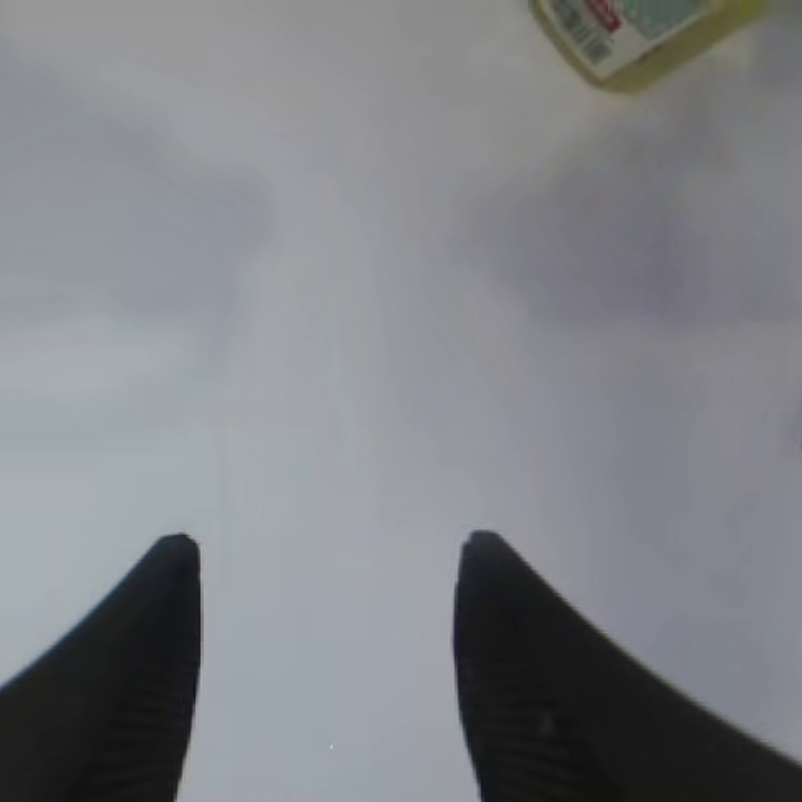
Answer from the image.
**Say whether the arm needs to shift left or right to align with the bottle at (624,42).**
That's right.

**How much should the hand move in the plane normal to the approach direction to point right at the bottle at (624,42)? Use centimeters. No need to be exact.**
The gripper should go 8 cm to the right and 8 cm up.

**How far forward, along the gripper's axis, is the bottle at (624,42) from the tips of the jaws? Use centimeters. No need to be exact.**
15 cm ahead.

